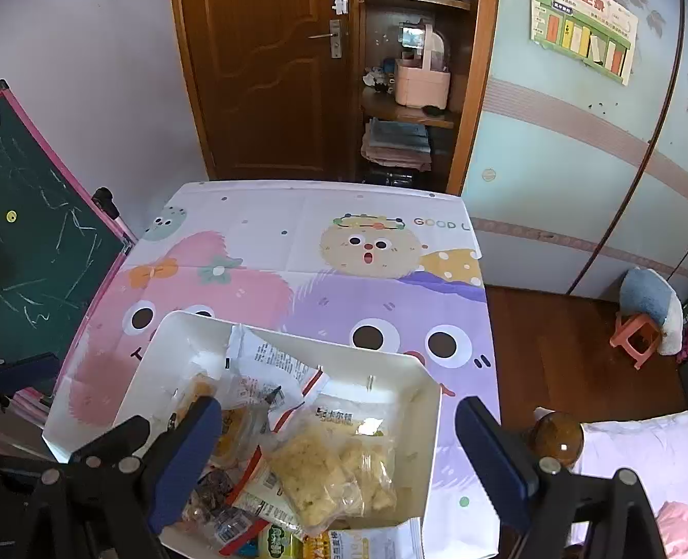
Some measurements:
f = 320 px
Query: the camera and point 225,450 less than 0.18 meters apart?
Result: nope
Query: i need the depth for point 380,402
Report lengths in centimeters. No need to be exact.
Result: It's 34 centimeters away.
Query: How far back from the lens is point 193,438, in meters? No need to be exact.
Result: Roughly 0.08 meters.
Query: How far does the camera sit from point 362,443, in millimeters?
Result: Depth: 262 millimeters.
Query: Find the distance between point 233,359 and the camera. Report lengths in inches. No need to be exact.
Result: Its depth is about 11 inches.
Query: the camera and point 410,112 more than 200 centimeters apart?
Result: nope
